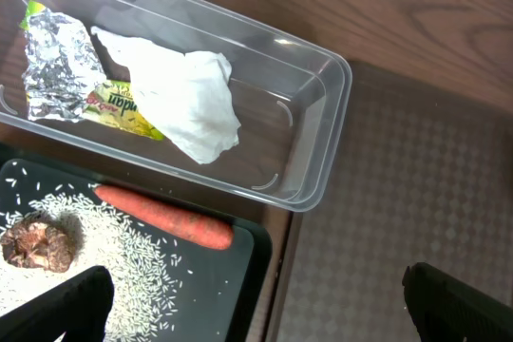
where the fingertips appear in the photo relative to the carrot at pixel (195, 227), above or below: below
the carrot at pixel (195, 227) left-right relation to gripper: left
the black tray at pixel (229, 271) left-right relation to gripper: left
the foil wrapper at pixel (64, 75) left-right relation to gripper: left
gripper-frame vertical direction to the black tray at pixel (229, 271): down
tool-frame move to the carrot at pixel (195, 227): 0.059 m left, 0.099 m down, 0.161 m forward
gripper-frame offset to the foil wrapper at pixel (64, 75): 0.180 m left, 0.028 m up, 0.221 m forward
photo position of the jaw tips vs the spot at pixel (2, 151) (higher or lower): lower
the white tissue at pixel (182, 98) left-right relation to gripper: left
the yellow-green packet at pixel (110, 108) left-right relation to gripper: left
